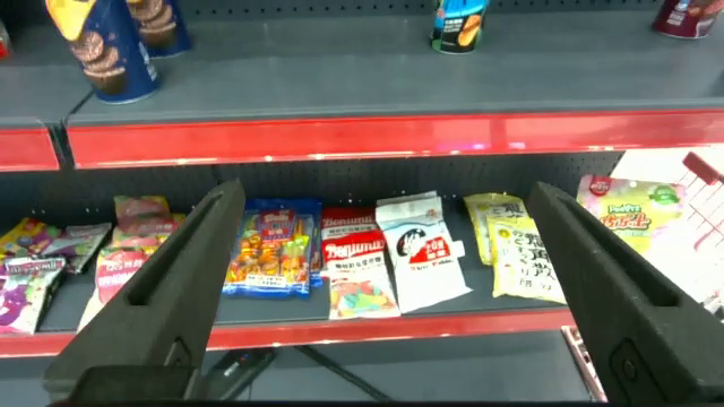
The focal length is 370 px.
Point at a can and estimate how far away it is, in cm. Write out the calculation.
Position in the image: (94, 22)
Endpoints: (77, 58), (135, 29)
Span in the image = √((135 − 77)² + (58 − 29)²) = 65 px
Actual span ≈ 6.0 cm
Depth = focal length × actual span ÷ span in the image = 370 × 6.0 ÷ 65 = 34.2 cm
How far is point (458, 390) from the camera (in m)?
0.961
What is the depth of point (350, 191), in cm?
83.8
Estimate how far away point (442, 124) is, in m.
0.368
